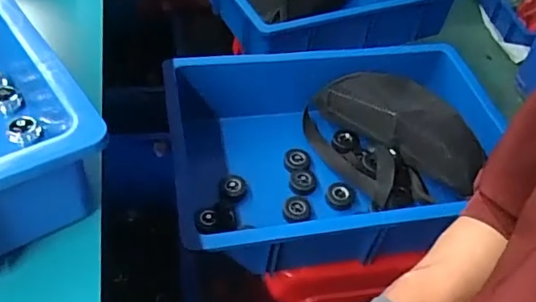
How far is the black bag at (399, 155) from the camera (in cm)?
74.3
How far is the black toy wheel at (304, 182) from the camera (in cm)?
73.2
